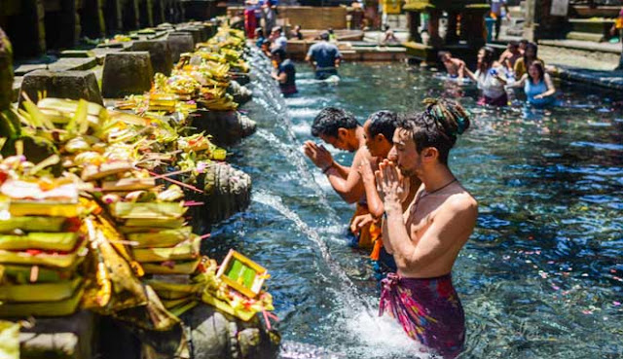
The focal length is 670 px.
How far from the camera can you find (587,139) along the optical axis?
11.8 meters

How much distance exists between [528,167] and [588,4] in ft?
79.4

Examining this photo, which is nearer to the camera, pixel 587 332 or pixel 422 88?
pixel 587 332

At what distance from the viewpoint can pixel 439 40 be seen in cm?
2467

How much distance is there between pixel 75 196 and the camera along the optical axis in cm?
249

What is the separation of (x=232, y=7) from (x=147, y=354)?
135 ft

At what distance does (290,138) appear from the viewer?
10617 millimetres

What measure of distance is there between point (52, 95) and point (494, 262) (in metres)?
4.19

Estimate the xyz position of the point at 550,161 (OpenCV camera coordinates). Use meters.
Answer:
(3.68, -0.27, 10.30)

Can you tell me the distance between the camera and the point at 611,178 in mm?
9273

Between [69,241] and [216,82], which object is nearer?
[69,241]

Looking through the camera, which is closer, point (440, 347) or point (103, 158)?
point (103, 158)

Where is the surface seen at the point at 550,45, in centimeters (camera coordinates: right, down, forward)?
(964, -542, 2695)

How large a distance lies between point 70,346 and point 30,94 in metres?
2.38

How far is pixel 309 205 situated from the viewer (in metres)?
7.62

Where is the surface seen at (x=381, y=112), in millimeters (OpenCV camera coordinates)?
(521, -502, 4996)

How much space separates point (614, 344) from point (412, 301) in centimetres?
196

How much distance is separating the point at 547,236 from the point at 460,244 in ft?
12.3

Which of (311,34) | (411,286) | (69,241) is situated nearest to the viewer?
(69,241)

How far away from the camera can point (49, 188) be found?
8.28ft

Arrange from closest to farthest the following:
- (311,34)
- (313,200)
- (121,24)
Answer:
1. (313,200)
2. (121,24)
3. (311,34)

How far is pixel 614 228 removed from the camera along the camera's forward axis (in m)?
7.25

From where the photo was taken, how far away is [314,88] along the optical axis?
19.0m
